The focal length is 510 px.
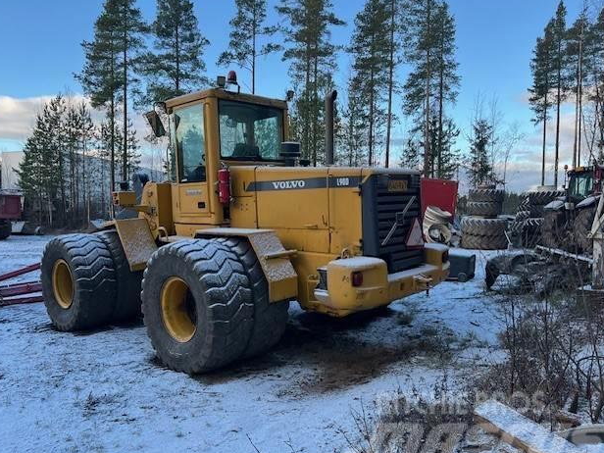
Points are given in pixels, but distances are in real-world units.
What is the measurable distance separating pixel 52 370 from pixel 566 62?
96.4 feet

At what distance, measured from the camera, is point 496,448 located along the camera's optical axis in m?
2.95

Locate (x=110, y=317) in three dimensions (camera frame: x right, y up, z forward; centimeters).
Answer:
(-260, -123, 689)

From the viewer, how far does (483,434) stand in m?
3.16

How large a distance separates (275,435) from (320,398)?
0.77 metres

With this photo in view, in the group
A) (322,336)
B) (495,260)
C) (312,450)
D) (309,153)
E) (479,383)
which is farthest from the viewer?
(309,153)

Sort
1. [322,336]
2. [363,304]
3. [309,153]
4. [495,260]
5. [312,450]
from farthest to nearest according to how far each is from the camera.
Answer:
[309,153] → [495,260] → [322,336] → [363,304] → [312,450]

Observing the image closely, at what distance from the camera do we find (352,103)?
29.1 meters

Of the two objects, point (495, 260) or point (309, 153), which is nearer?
point (495, 260)

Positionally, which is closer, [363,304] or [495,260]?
[363,304]

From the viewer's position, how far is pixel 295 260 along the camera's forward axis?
17.5 feet

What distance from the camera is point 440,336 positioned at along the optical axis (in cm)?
587

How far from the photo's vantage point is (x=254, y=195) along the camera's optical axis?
5.71 metres

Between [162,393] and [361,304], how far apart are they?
6.33 feet

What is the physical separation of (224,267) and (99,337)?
8.51 ft

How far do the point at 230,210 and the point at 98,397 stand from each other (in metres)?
2.46

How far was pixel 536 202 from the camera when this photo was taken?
15.9 meters

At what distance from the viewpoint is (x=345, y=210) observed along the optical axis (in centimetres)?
509

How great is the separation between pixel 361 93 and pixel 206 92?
2269 centimetres

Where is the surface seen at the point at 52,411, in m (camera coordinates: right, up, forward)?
(-2.02, -1.50, 4.11)

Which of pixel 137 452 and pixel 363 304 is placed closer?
pixel 137 452

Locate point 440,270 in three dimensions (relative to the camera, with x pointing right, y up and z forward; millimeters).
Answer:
(1543, -485, 5650)

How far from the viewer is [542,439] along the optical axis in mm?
2668
